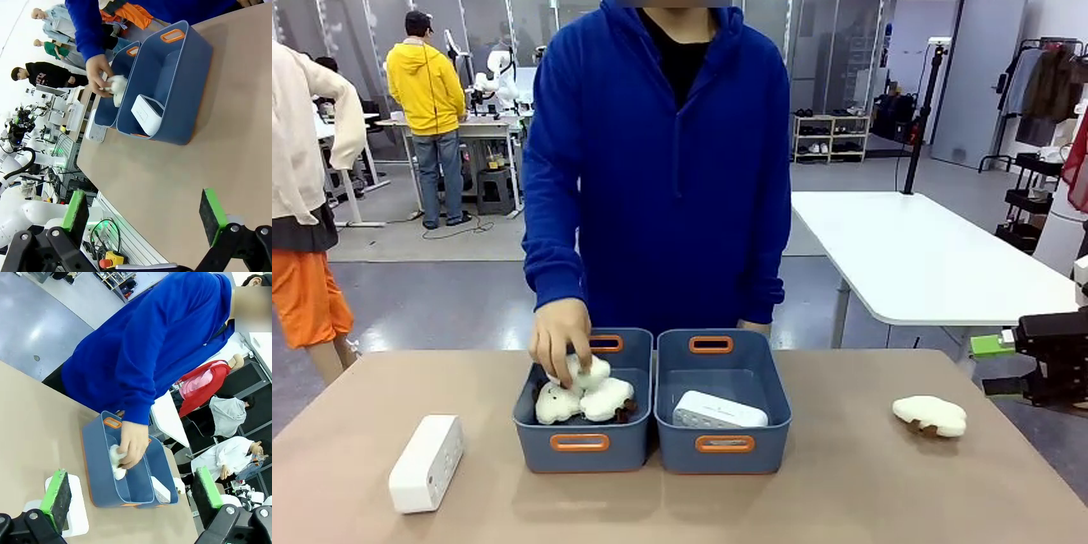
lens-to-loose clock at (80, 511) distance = 43 centimetres
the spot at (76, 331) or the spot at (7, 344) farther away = the spot at (76, 331)
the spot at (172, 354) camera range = 70 centimetres
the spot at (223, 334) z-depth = 72 centimetres
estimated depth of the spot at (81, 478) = 58 centimetres
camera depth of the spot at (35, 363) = 182 centimetres
